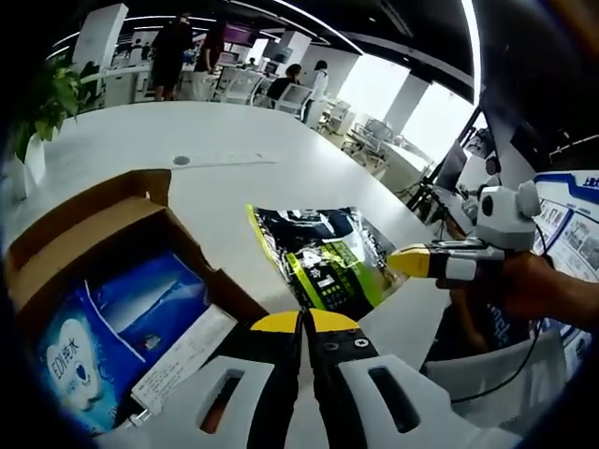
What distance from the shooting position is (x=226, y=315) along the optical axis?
14.2 centimetres

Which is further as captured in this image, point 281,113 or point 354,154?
point 354,154

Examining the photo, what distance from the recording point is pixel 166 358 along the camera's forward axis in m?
0.09

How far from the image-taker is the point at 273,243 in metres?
0.15

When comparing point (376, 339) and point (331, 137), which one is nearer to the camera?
point (376, 339)

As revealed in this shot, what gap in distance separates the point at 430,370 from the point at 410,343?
0.07 metres

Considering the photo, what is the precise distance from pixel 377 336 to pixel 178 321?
267 millimetres

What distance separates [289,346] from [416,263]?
0.14 meters

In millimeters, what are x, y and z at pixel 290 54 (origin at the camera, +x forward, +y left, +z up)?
(2834, 315, 3311)

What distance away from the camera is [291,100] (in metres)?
2.48

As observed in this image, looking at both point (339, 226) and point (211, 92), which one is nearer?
point (339, 226)

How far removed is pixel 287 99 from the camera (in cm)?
242.3

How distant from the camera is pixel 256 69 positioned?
2837 millimetres

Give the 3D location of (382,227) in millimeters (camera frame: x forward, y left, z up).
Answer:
(493, -198, -12)

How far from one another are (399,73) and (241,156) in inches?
222.14

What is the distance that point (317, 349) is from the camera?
66 millimetres

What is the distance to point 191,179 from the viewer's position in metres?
0.33

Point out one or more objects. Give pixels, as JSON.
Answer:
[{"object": "open cardboard shoe box", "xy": [84, 234]}]
